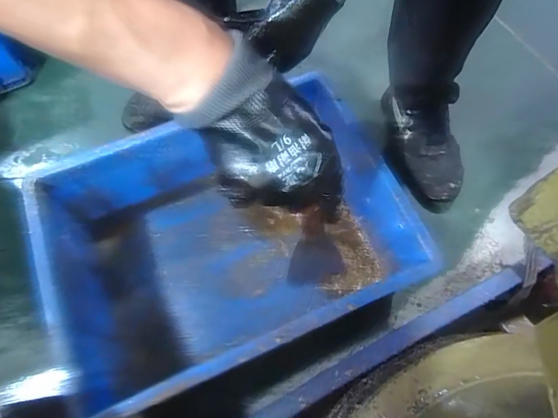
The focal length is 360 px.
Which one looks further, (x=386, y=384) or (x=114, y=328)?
(x=114, y=328)

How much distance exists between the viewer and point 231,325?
1.878 ft

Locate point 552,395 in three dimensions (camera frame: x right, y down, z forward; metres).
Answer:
(0.177, 0.121, 0.232)

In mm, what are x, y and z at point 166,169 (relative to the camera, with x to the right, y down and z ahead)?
(-191, -67, 597)

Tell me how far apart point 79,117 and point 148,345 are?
0.503 m

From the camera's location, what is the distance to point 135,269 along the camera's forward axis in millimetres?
592

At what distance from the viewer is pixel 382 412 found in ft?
1.275

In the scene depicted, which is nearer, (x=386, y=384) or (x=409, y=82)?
(x=386, y=384)

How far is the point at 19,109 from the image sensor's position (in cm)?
73.9

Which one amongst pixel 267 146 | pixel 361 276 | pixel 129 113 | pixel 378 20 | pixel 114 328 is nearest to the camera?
pixel 267 146

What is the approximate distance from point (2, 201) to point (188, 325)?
1.461 feet

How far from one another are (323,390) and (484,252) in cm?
39.0

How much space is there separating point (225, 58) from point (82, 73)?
69.3 cm

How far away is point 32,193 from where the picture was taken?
1.558 feet

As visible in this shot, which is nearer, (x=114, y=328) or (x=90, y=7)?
(x=90, y=7)

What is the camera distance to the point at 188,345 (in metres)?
0.548

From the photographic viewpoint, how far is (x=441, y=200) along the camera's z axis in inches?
25.71

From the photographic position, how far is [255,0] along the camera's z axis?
0.879 m

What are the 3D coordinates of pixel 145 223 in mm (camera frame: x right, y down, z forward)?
(-240, 27, 633)

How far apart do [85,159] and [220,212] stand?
0.238 meters

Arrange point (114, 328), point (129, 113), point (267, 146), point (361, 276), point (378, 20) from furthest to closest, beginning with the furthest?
point (378, 20), point (129, 113), point (361, 276), point (114, 328), point (267, 146)

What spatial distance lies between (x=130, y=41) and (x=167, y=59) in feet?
0.071

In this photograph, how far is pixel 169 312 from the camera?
570 millimetres
